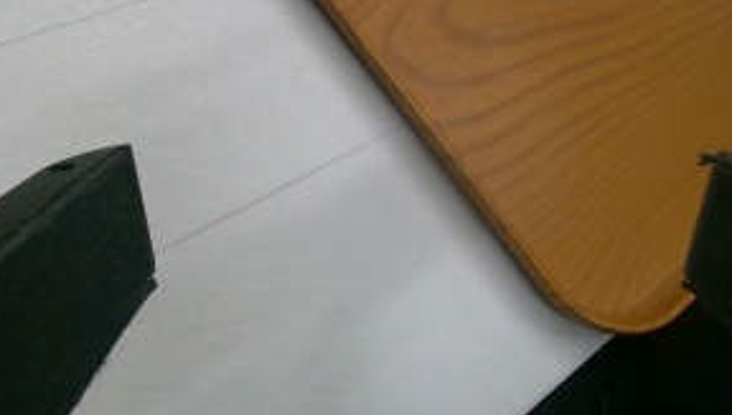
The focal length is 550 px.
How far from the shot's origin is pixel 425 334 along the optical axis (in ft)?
0.59

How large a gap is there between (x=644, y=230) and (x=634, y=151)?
35 millimetres

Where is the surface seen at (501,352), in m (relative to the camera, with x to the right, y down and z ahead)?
(0.046, 0.049, 0.183)

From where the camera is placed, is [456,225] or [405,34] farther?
[405,34]

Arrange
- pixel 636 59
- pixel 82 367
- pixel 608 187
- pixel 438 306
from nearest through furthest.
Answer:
pixel 82 367
pixel 438 306
pixel 608 187
pixel 636 59

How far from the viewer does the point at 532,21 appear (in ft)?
0.80

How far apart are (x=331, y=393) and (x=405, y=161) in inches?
3.43

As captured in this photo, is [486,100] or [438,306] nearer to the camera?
[438,306]

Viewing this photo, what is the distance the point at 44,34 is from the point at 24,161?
5.0 cm

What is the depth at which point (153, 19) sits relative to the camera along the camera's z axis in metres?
0.21

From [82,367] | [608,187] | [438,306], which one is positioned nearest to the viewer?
[82,367]

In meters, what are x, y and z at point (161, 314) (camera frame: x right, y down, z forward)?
(-0.061, 0.032, 0.165)

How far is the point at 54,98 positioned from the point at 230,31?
66 mm

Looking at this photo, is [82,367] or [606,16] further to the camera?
[606,16]

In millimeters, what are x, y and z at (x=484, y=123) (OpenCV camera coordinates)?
(46, -33, 215)

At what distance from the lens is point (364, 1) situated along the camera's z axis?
22.7cm

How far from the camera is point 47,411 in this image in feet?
0.22

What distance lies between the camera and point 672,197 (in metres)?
0.22

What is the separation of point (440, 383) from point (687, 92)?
0.583 ft

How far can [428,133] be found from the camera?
20.3 centimetres

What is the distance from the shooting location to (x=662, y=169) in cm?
22.5

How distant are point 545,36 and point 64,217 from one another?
0.22 m

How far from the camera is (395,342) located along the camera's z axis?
0.579 feet
